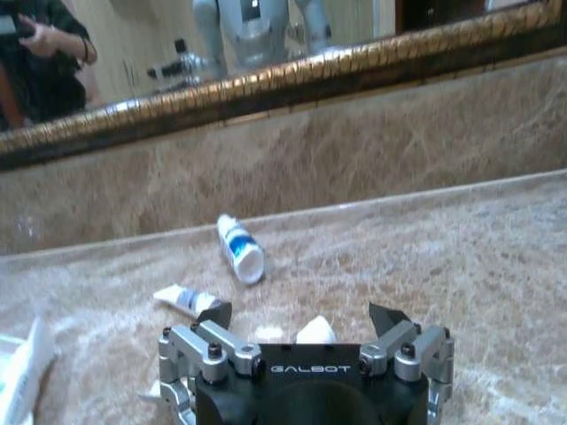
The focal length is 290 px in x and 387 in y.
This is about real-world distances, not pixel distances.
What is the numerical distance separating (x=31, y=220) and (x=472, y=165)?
0.779 meters

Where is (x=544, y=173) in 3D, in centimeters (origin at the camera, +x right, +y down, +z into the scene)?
(37.5, -5.1, 41.8)

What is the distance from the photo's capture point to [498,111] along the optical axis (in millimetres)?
407

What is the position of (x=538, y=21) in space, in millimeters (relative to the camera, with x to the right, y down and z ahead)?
(322, -190, 369)

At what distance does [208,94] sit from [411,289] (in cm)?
34.9

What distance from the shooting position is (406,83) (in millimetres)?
414

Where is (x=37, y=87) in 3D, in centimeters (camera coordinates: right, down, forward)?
(-114.5, -45.9, 132.3)

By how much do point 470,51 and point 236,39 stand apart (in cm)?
98.3

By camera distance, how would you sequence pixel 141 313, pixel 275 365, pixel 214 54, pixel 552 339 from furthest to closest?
1. pixel 214 54
2. pixel 141 313
3. pixel 552 339
4. pixel 275 365

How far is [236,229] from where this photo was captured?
38.4cm

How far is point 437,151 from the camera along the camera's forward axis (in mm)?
432

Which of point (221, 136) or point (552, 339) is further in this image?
point (221, 136)

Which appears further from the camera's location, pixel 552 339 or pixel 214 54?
pixel 214 54

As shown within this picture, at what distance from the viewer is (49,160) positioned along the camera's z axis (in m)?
0.516

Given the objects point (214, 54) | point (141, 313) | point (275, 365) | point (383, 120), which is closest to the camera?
point (275, 365)

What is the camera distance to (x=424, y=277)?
0.305 m

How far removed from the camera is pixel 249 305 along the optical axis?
12.91 inches

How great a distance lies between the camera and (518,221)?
1.135ft

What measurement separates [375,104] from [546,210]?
23.4 cm

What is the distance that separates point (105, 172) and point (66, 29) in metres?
1.293

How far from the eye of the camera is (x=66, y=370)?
0.976 feet

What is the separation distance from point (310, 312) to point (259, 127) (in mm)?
249

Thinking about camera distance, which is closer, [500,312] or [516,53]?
[500,312]
